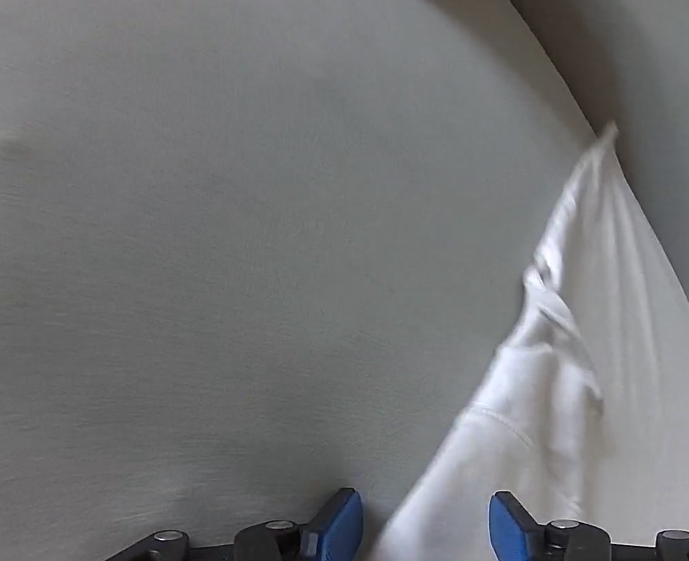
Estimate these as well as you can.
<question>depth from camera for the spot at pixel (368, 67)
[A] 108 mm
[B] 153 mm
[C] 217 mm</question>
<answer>C</answer>
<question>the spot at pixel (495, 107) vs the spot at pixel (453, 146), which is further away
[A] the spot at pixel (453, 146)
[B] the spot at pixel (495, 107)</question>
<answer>B</answer>
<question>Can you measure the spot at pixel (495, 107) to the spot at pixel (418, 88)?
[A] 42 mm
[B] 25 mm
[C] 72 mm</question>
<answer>C</answer>
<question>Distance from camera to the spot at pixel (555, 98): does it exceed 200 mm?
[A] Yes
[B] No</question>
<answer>A</answer>
